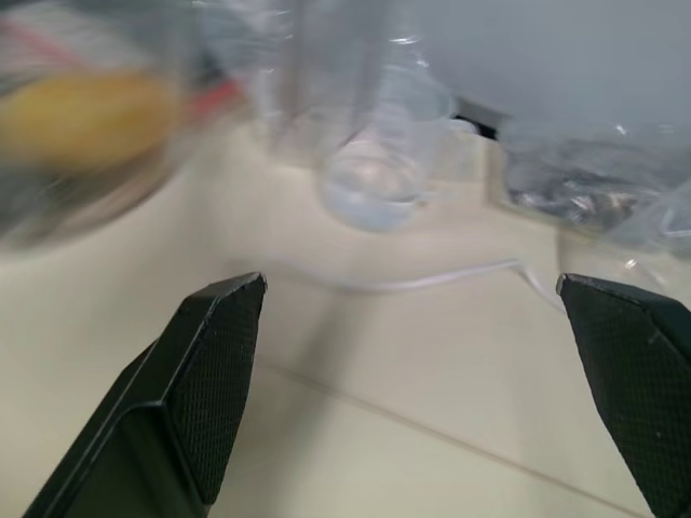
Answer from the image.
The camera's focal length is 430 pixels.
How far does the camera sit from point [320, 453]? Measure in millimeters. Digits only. 231
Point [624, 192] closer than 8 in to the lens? No.
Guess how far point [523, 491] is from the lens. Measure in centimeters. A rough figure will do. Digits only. 24
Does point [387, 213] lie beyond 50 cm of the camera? No.
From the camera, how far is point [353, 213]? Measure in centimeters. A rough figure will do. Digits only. 37
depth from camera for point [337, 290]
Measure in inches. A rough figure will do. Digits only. 12
